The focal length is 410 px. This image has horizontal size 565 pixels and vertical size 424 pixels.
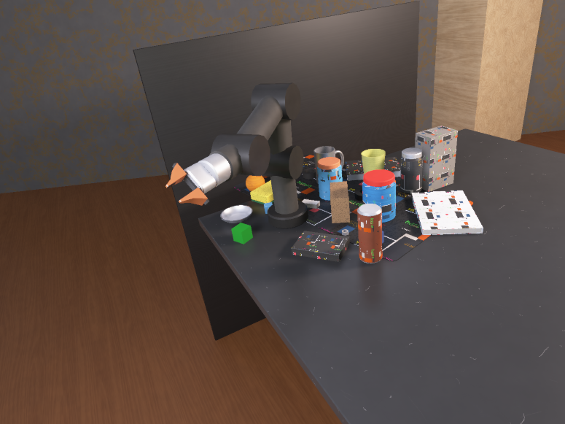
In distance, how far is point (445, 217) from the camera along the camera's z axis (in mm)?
1041

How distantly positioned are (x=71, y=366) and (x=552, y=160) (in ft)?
6.81

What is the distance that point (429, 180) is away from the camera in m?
1.19

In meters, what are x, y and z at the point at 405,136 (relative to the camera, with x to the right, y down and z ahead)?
(0.580, -0.358, 1.907)

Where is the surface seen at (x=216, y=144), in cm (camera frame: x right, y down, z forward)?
(-14.1, -14.3, 86.3)

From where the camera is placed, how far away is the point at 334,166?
3.868 ft

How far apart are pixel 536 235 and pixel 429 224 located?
241 mm

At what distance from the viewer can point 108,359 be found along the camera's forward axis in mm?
1833

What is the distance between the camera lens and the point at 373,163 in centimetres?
120.5

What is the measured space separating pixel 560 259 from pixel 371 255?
0.40m

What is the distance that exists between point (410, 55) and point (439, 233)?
104.8 centimetres

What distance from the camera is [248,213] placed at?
121.5 centimetres

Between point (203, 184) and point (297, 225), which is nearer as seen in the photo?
point (203, 184)

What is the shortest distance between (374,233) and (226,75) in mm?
841

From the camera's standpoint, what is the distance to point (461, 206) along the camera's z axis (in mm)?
1079

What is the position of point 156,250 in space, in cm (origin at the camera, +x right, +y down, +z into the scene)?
(-81.1, 24.8, 260.7)

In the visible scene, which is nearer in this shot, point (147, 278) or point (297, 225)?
point (297, 225)

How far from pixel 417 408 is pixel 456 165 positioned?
0.94 m

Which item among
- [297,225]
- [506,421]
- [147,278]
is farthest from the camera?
[147,278]

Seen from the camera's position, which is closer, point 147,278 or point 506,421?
point 506,421

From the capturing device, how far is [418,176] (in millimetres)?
1176

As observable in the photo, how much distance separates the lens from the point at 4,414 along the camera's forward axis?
5.389 feet

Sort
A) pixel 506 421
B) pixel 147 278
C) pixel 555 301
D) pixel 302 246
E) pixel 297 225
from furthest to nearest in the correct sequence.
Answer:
pixel 147 278 > pixel 297 225 > pixel 302 246 > pixel 555 301 > pixel 506 421
